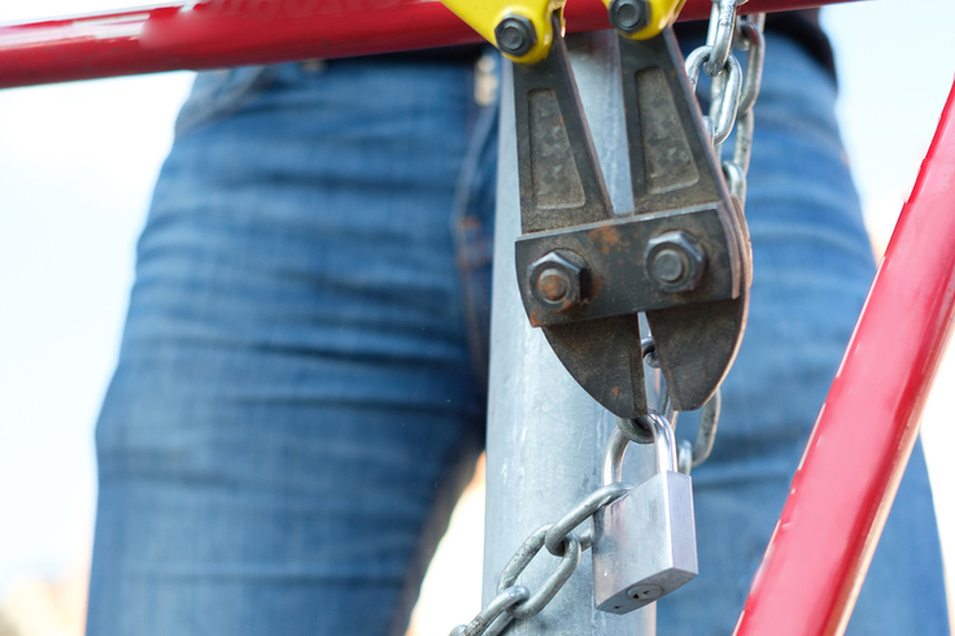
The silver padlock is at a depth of 19 inches.
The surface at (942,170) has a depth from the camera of 23 inches.
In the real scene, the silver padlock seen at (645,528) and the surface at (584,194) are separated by 4 inches, point to point.
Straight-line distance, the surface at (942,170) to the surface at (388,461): 12 inches.
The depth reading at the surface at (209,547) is 27 inches.
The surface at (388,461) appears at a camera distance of 29 inches.
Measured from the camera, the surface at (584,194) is 20 inches away.
